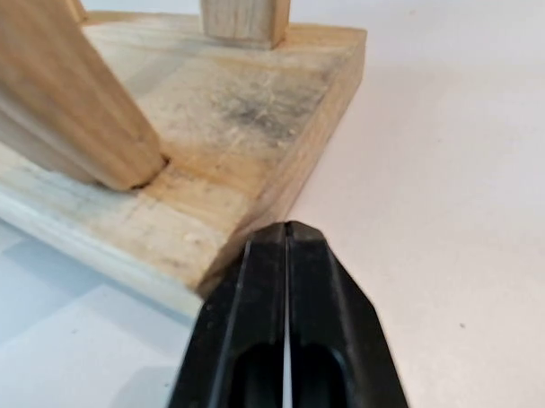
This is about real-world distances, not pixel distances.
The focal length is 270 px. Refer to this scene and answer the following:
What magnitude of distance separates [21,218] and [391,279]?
5.06 inches

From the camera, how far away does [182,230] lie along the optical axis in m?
0.075

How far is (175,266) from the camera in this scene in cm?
7.0

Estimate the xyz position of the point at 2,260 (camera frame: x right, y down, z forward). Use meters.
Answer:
(-0.109, 0.023, 0.109)

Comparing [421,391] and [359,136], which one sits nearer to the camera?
[421,391]

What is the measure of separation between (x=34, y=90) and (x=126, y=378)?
0.270 ft

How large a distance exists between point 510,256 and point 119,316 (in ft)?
0.447

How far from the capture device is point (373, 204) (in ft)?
0.353

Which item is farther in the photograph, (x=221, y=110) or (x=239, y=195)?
(x=221, y=110)

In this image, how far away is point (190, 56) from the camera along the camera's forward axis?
13.8cm

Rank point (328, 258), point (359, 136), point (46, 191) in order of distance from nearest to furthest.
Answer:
point (328, 258) → point (46, 191) → point (359, 136)

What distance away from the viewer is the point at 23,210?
8.9cm

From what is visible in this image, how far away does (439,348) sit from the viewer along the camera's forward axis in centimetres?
7.9

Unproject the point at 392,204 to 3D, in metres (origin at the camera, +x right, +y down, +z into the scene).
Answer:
(0.048, 0.000, 0.108)

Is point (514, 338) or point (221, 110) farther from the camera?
point (221, 110)

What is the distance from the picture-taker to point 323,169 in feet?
0.382

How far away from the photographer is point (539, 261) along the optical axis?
0.297 ft

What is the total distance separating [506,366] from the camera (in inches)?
2.91

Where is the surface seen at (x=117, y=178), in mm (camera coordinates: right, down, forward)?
(-44, -7, 80)

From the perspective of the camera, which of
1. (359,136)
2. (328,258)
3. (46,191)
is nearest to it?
(328,258)

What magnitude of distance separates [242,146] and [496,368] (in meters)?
0.103

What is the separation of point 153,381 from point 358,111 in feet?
0.456

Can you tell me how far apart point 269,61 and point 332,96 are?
3.4 centimetres
